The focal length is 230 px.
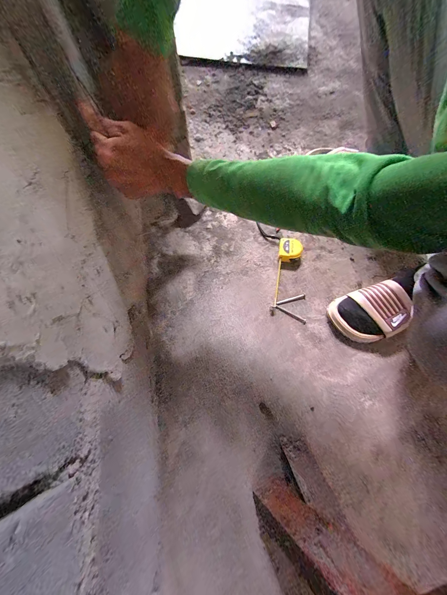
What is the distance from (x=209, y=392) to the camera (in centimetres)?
46.4

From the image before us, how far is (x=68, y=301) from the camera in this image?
23.2 centimetres

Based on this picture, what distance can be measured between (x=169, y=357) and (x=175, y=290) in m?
0.150

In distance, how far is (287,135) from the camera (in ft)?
2.349

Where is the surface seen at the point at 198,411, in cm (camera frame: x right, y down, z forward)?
(-4.9, 22.2, 44.9)

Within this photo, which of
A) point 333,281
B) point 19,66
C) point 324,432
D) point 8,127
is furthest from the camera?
point 333,281

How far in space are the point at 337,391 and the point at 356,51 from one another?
3.972 feet

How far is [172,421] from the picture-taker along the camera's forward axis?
0.435 meters

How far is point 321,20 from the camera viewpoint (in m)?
0.951

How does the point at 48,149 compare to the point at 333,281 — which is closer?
the point at 48,149

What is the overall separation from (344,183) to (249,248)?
1.108 ft

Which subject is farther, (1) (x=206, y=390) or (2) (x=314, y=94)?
(2) (x=314, y=94)

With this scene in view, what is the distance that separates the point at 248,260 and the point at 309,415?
1.170 ft

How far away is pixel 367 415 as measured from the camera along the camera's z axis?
1.475ft

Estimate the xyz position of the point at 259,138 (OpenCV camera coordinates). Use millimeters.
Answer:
(110, -491, 708)

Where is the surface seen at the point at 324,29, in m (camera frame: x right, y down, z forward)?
(0.405, -1.081, 0.926)

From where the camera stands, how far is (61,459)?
0.197m

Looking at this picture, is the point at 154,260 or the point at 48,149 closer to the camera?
the point at 48,149

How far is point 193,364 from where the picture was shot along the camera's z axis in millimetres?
477

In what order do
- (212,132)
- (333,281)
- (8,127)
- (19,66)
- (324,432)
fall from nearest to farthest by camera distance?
(8,127), (19,66), (324,432), (333,281), (212,132)

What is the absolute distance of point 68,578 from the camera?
0.295 metres

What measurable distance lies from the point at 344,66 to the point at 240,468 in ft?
4.230

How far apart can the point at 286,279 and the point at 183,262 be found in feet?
0.823
